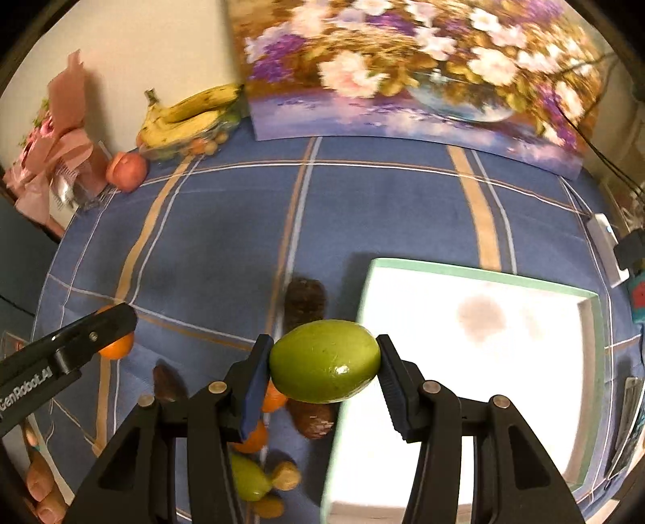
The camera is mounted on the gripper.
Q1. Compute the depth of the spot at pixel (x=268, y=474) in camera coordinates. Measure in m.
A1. Roughly 0.149 m.

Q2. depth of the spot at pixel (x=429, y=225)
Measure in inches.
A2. Somewhere near 9.0 in.

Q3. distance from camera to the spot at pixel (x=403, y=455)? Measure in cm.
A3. About 14.9 cm.

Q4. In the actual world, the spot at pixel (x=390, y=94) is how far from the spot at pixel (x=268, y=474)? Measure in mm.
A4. 430 mm

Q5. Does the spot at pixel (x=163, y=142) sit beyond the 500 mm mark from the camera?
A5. no

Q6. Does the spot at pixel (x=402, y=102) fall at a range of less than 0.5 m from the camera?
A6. yes

